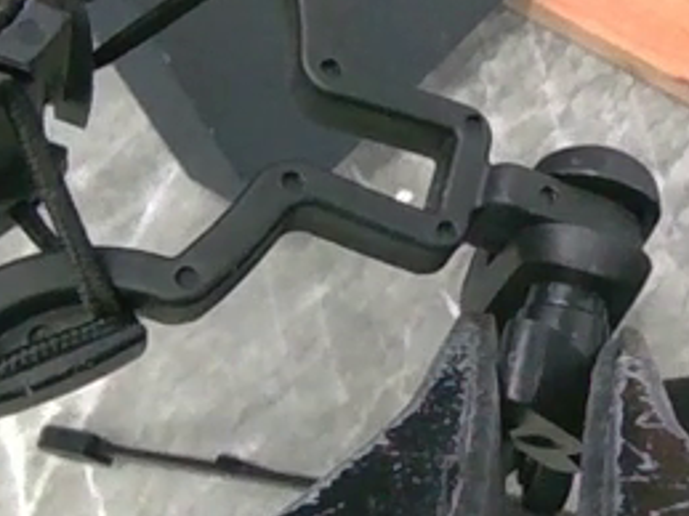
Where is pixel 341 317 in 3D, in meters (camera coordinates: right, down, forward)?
(0.001, 0.021, 0.415)

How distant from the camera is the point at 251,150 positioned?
1.213 ft

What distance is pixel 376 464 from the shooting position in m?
0.098

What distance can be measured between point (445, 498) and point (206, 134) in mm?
281

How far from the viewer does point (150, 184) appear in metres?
0.431

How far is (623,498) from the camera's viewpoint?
86 mm

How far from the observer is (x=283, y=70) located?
0.364 meters

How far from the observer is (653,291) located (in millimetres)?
421

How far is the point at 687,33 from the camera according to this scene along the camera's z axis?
0.444m

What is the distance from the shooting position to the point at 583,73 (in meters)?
0.451

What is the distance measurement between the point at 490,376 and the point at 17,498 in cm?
30.1

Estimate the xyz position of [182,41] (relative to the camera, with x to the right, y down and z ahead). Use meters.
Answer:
(-0.043, -0.060, 0.333)

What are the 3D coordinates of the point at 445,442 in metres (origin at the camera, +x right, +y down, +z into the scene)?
(0.009, 0.016, 0.101)

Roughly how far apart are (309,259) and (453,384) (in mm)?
309

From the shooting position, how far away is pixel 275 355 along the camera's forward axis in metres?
0.410
